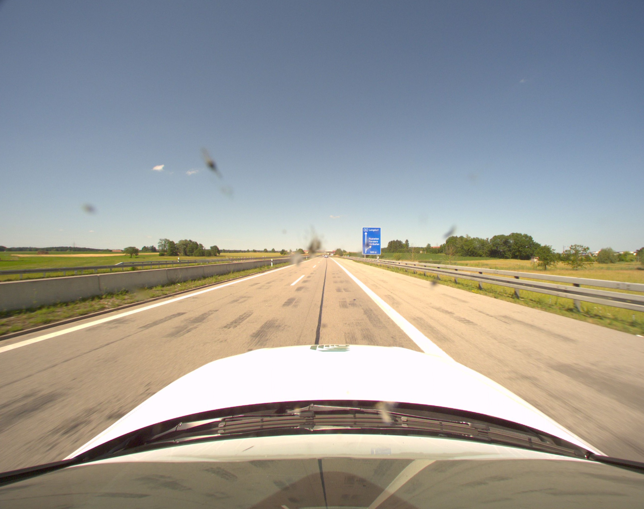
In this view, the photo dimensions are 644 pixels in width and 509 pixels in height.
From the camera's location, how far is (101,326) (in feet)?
18.2

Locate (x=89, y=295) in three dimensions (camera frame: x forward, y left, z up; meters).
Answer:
(7.95, 7.83, -1.39)

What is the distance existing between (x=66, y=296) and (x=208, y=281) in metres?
6.88

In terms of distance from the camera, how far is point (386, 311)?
6710 millimetres

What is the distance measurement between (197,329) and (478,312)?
676cm

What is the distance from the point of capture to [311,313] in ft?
21.3

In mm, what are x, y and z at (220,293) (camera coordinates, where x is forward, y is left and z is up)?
(10332, 4565, -1701)

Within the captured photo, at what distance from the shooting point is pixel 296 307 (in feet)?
23.5

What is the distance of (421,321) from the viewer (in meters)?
5.49

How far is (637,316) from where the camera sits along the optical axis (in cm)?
507

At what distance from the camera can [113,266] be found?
23.4 meters

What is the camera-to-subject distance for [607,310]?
6.40 metres

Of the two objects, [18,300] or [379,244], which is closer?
[18,300]

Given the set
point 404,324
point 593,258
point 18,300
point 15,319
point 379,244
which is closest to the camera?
point 404,324

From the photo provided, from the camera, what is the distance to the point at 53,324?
5809 millimetres

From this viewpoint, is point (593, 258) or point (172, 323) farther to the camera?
point (593, 258)

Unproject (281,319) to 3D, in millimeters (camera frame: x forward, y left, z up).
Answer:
(5892, 1099, -1594)

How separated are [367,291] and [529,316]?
18.1 ft

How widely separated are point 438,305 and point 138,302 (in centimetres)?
993

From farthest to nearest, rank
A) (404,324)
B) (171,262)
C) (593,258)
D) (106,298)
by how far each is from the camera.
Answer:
1. (593,258)
2. (171,262)
3. (106,298)
4. (404,324)

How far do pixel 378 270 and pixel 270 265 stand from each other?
1528 centimetres

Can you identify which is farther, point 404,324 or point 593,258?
point 593,258

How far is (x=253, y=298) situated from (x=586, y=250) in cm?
9152
